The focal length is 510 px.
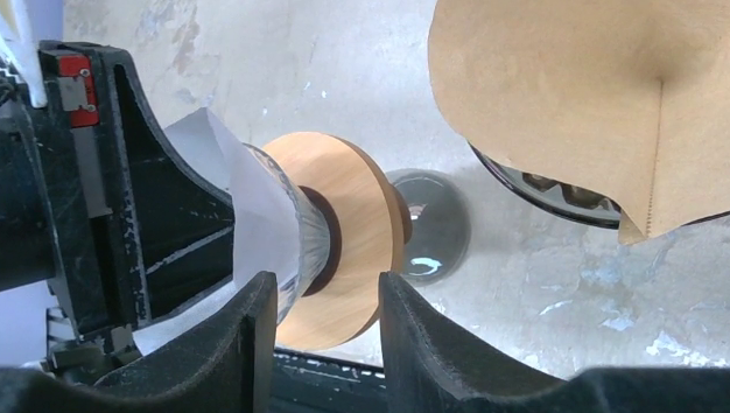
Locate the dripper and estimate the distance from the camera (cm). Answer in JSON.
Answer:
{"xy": [314, 236], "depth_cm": 23.5}

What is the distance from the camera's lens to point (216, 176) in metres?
0.199

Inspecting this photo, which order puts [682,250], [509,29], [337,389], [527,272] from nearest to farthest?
1. [509,29]
2. [682,250]
3. [527,272]
4. [337,389]

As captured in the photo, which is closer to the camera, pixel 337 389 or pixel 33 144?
pixel 33 144

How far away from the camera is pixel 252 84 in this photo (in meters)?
0.499

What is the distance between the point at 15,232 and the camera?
144 mm

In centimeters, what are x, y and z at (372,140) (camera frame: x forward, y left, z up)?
(42.1, -0.5, 5.4)

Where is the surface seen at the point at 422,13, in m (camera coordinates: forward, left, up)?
(0.399, -0.043, 0.148)

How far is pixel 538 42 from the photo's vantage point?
0.571ft

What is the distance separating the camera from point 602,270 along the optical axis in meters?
0.325

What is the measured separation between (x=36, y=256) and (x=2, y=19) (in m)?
0.070

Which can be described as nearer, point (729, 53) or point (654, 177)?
point (654, 177)

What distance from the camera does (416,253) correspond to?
0.393 metres

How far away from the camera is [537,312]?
0.346 meters

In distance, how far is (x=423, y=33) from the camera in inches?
15.64

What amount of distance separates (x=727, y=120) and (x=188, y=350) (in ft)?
0.498

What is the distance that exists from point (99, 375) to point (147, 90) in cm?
33.1

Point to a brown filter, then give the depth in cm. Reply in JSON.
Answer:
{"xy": [622, 60], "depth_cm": 19.2}

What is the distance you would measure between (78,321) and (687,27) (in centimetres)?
22.3
